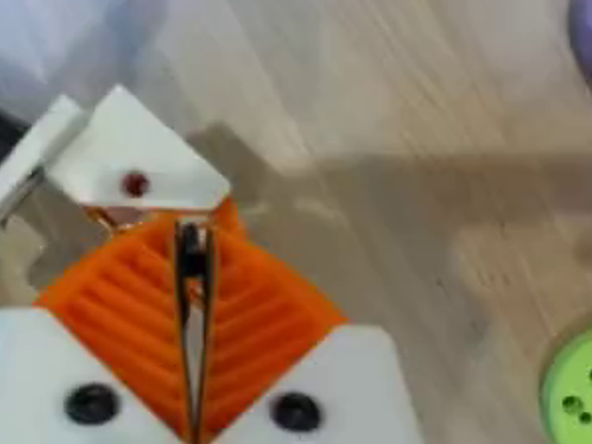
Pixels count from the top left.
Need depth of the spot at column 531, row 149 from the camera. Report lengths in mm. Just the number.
398
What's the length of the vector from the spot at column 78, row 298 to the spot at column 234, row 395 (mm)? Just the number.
43
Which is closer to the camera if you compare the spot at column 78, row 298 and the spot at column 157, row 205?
spot at column 78, row 298
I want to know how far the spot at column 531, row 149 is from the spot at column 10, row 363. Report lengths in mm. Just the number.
321
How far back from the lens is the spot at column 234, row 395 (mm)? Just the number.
148
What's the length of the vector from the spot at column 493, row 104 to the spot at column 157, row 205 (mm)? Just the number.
223
